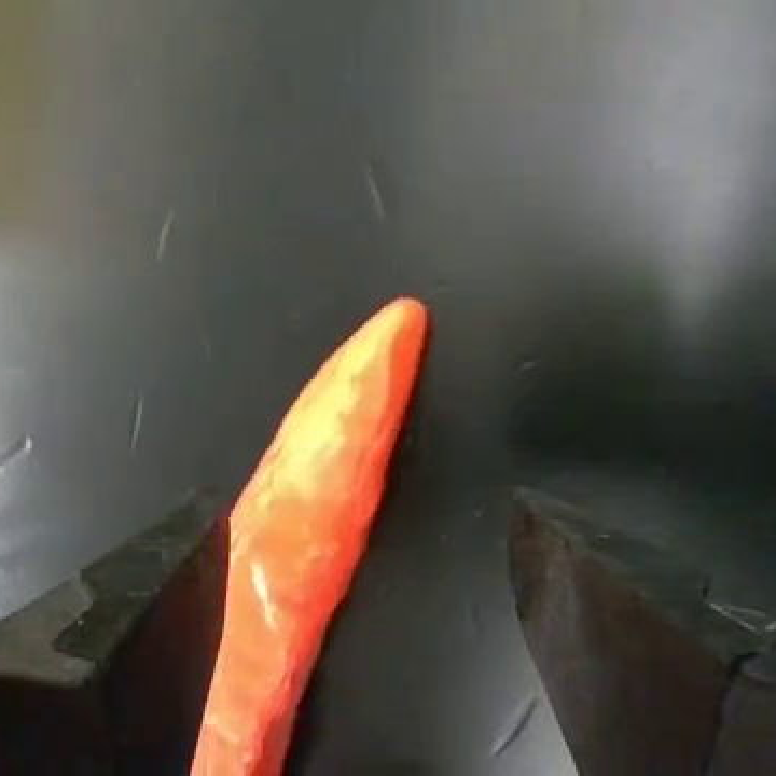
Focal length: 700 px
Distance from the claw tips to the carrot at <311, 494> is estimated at 19 millimetres.
